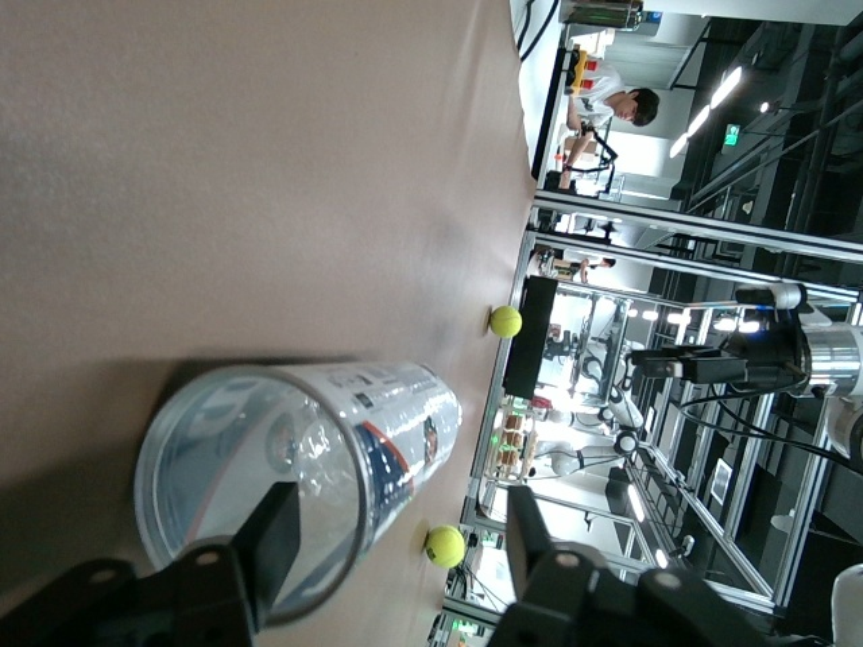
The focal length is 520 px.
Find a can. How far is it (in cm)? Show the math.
Location: (360, 434)
Opposite edges: (192, 382), (376, 539)
Size in pixels = √((376 - 192)² + (539 - 382)²) = 242 px
Physical size ≈ 8.1 cm
Depth = focal length · physical size / size in pixels = 520 · 8.1 / 242 = 17.4 cm
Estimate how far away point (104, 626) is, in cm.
9.8
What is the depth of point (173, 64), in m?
0.139
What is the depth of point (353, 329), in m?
0.320
